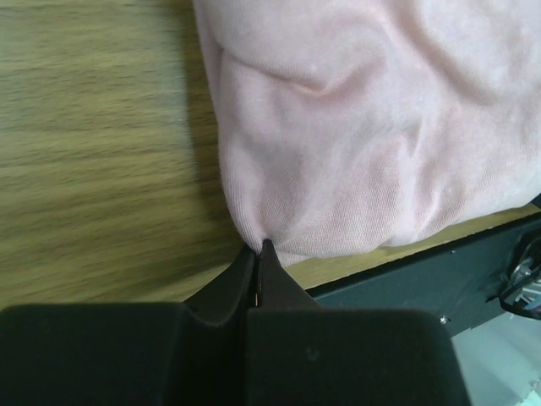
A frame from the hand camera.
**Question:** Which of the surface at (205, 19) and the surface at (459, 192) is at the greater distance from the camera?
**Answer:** The surface at (459, 192).

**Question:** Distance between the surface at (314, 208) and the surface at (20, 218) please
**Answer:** Around 102 millimetres.

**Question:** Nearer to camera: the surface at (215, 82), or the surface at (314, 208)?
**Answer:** The surface at (215, 82).

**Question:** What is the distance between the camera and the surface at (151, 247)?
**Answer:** Around 128 millimetres.

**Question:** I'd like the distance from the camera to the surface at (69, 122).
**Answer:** Around 96 millimetres.

